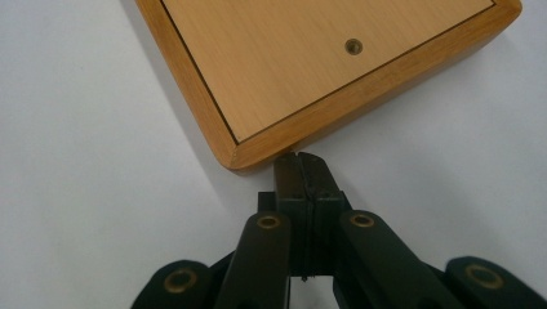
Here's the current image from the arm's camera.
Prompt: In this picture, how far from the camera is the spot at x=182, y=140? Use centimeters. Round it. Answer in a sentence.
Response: From the viewpoint of this photo, the spot at x=182, y=140 is 12 cm away.

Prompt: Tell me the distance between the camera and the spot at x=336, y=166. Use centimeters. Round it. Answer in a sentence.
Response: The spot at x=336, y=166 has a depth from the camera of 12 cm.

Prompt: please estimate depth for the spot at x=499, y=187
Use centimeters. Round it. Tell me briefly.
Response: The depth at the spot at x=499, y=187 is 11 cm.

